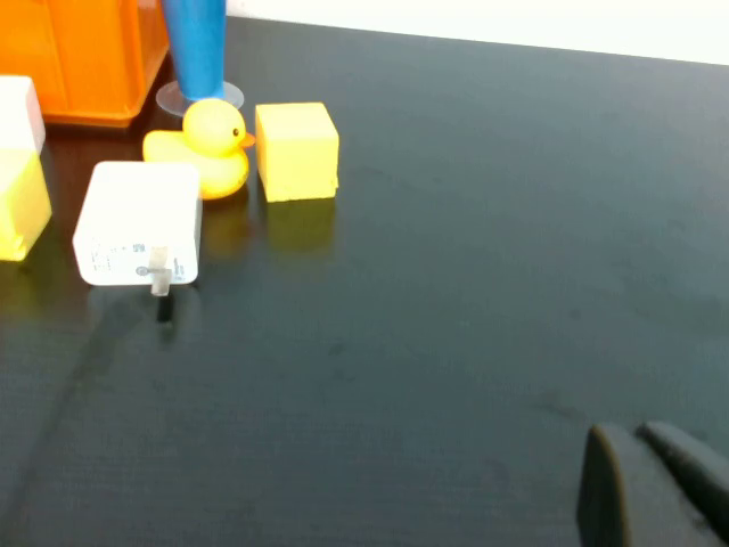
Prompt: Guess how far the spot at x=715, y=203 is from the lens.
Response: ~42.7 cm

Prompt: What's the distance from my viewpoint to the spot at x=300, y=261?
Response: ~34.0 cm

Prompt: If I'm looking through this camera, how far away is the spot at x=366, y=325?
Response: ~31.4 cm

